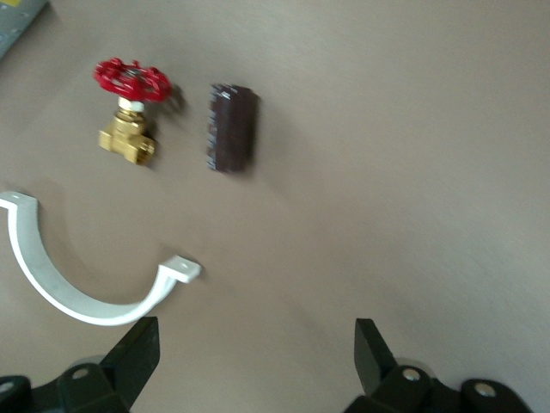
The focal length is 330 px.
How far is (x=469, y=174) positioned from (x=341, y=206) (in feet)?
0.31

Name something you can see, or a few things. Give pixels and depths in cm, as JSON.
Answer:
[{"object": "white clamp", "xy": [70, 297], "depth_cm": 32.3}, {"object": "brown component", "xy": [232, 128], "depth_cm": 23.9}, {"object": "red-handled brass valve", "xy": [131, 113], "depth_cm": 25.2}]

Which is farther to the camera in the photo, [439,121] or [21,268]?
[21,268]

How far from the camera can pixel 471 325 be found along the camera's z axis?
26.2 centimetres

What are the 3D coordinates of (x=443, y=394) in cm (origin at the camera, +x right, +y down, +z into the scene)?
(5.1, 5.6, 10.1)

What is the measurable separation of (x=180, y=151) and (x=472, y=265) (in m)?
0.25

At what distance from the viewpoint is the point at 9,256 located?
341 mm

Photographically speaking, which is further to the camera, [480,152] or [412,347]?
[412,347]

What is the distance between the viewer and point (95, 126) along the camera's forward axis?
0.29 metres

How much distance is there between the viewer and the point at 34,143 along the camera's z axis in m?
0.30

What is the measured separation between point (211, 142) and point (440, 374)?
0.868ft

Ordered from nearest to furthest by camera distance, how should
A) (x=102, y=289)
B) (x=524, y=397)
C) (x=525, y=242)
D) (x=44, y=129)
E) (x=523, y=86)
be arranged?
(x=523, y=86) → (x=525, y=242) → (x=524, y=397) → (x=44, y=129) → (x=102, y=289)

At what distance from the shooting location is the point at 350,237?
265 mm

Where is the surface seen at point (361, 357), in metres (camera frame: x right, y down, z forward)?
(0.035, 0.061, 0.137)

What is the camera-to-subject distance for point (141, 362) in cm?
13.2

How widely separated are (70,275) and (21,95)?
0.566ft

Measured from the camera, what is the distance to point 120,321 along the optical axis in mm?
301

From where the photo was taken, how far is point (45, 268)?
32.4 centimetres
